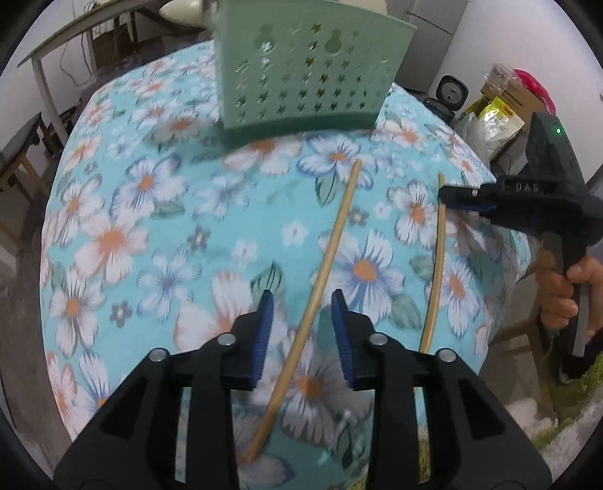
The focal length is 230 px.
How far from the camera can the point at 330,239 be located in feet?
0.515

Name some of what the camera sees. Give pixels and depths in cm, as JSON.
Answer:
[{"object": "flowered tablecloth", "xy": [113, 241], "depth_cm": 12.7}, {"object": "green utensil holder", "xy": [305, 72], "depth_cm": 15.8}]

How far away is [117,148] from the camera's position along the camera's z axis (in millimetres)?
171

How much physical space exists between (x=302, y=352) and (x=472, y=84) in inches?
93.25

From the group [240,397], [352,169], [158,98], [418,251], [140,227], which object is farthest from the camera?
[158,98]

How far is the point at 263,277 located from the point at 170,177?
0.381ft

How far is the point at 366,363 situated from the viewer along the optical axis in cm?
6.9

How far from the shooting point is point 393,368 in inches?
2.42

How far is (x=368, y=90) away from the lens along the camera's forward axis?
0.201 meters

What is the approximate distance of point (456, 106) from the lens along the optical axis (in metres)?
1.230

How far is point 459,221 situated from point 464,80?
222.8 cm

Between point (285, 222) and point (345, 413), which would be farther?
point (285, 222)

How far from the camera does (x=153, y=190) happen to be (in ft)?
0.508

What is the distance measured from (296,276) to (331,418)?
0.294 feet

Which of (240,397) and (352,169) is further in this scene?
(352,169)

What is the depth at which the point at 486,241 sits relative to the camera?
19.0 centimetres

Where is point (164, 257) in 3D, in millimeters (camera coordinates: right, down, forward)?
(-91, 12, 133)

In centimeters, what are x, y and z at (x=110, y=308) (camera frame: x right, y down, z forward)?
(-12.5, 4.5, 10.7)
